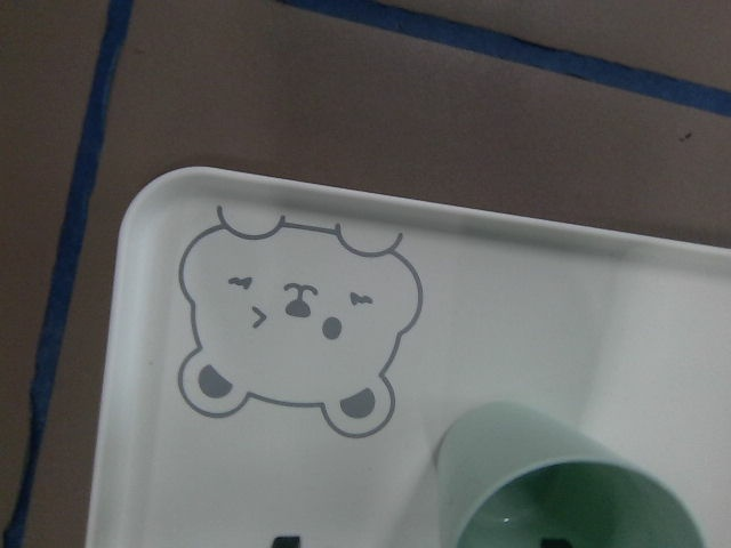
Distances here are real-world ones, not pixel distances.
The point at [294, 231] lies at a distance from the point at [449, 247] of about 6.6 centimeters.
The point at [294, 231] has a depth from the camera of 22.1 centimeters.
The point at [125, 160] has a depth from the camera of 22.0 centimeters.
A string stretched from the point at [86, 363] to the point at [125, 160] would measure 8.8 centimeters.
From the viewpoint of this photo, the point at [326, 412] is 22.7 centimeters away.
The straight-line distance between the point at [398, 282] and the point at [326, 412] is 6.4 centimeters.
